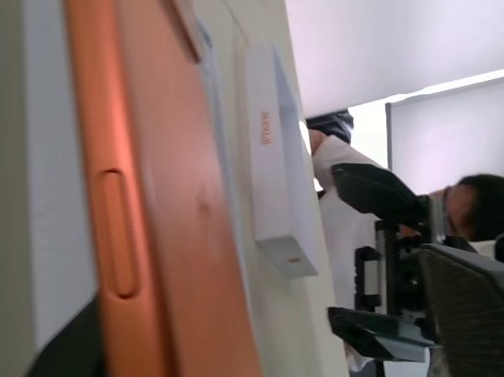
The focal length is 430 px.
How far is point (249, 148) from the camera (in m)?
0.317
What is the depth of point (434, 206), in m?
0.224
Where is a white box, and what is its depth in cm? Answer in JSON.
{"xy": [286, 202], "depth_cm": 29.4}
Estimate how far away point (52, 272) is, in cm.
9.9
